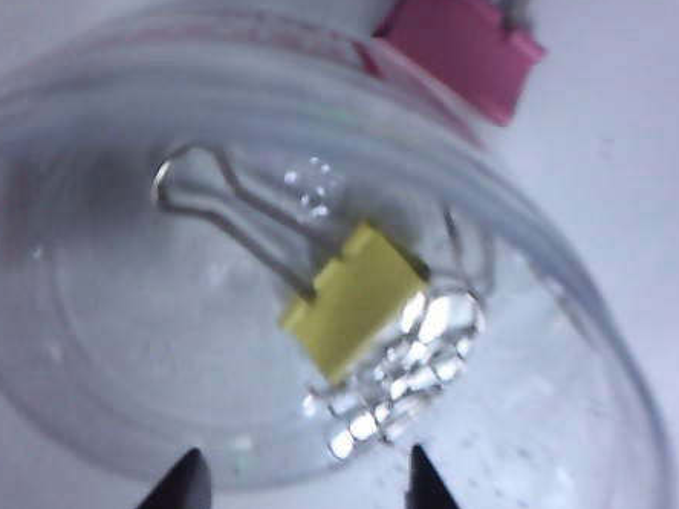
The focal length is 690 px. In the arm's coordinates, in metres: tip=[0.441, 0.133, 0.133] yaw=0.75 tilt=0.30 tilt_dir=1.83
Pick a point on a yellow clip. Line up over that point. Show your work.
Yellow clip: at (364, 286)
Going straight down, the gripper lands at: (306, 335)
Error right in the picture ≈ 0.010 m
Error up in the picture ≈ 0.010 m
Picture right, in the arm's axes = (cos(yaw), sin(yaw)) = (cos(0.75), sin(0.75)) = (0.732, 0.682)
Picture up, in the arm's axes = (-sin(yaw), cos(yaw)) = (-0.682, 0.732)
Move = error right × picture right + error up × picture up = 0.010 × (0.732, 0.682) + 0.010 × (-0.682, 0.732) = (0.000, 0.014) m
New position = tip + move = (0.441, 0.133) + (0.000, 0.014) = (0.441, 0.147) m
Distance to move = √(0.000² + 0.014²) = 0.014 m
Lined up to begin with (within 0.02 m)? 0.014 < 0.02, so yes
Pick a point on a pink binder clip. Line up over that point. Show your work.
Pink binder clip: at (473, 43)
Going straight down, the gripper lands at: (306, 335)
Error right in the picture ≈ 0.028 m
Error up in the picture ≈ 0.053 m
Picture right, in the arm's axes = (cos(yaw), sin(yaw)) = (cos(0.75), sin(0.75)) = (0.732, 0.682)
Picture up, in the arm's axes = (-sin(yaw), cos(yaw)) = (-0.682, 0.732)
Move = error right × picture right + error up × picture up = 0.028 × (0.732, 0.682) + 0.053 × (-0.682, 0.732) = (-0.016, 0.058) m
New position = tip + move = (0.441, 0.133) + (-0.016, 0.058) = (0.425, 0.191) m
Distance to move = √((-0.016)² + 0.058²) = 0.060 m
Lined up to begin with (within 0.02 m)? 0.060 ≥ 0.02, so no
